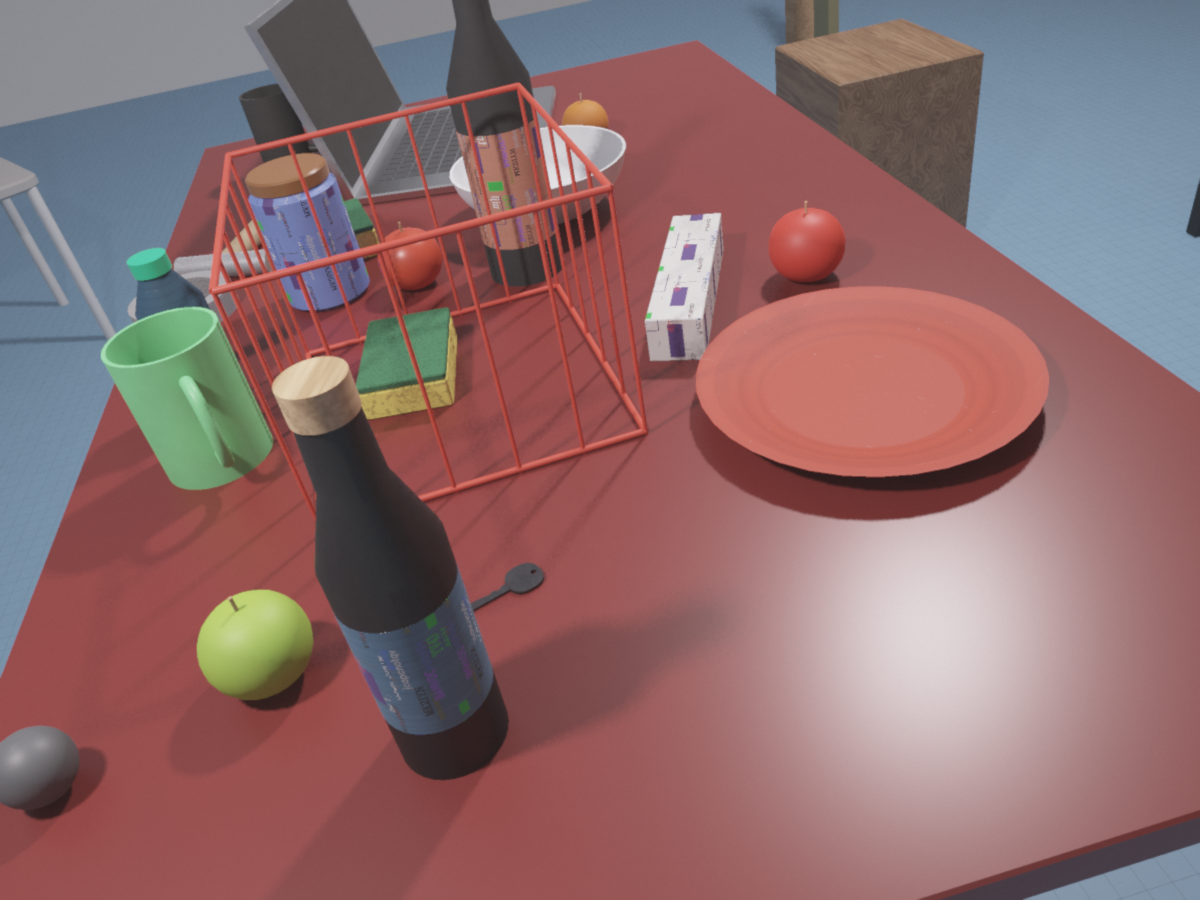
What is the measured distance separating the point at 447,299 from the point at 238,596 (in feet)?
1.47

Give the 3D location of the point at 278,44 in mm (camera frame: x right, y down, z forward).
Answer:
(-374, -471, 1061)

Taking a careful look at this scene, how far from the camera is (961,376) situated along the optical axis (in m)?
0.67

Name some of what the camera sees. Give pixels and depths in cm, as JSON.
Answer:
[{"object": "mug", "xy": [188, 394], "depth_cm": 63.9}, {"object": "jar", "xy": [300, 230], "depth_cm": 86.3}]

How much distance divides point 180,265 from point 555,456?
59.4 centimetres

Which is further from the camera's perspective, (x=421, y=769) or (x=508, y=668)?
(x=508, y=668)

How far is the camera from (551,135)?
0.69m

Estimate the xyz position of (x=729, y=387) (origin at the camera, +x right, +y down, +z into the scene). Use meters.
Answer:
(0.098, -0.047, 0.689)

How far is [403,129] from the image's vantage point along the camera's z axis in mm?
1324

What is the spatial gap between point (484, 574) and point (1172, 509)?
1.380ft

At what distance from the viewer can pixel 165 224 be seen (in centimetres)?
317.0

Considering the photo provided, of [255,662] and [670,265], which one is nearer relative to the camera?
[255,662]

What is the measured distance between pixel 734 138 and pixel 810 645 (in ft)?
2.63

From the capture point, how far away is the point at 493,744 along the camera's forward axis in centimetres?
47.6

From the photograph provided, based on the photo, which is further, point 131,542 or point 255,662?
point 131,542

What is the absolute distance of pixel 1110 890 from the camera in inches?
40.10

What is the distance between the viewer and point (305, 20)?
115.4 cm

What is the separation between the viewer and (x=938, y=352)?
2.295 ft
